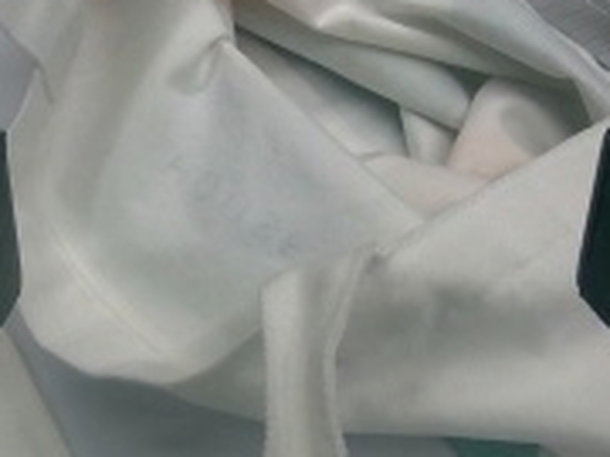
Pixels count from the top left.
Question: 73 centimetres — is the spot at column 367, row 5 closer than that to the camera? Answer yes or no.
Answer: Yes.

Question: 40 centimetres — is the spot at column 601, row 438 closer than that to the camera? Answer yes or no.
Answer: Yes.

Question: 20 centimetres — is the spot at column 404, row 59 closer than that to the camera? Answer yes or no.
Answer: No.

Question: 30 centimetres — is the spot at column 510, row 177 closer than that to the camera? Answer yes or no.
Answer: Yes.

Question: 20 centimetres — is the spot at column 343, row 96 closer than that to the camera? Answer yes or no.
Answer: No.

